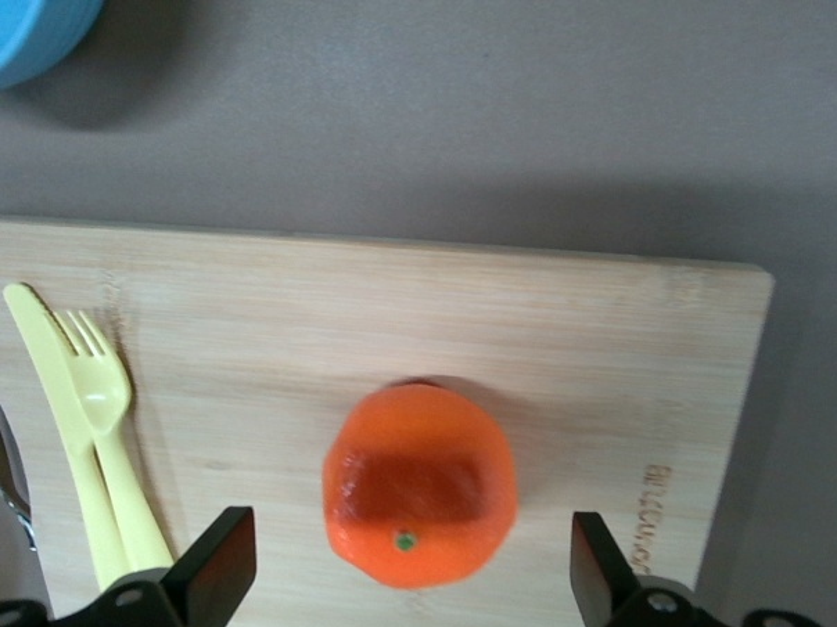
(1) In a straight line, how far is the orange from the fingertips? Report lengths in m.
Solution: 0.021
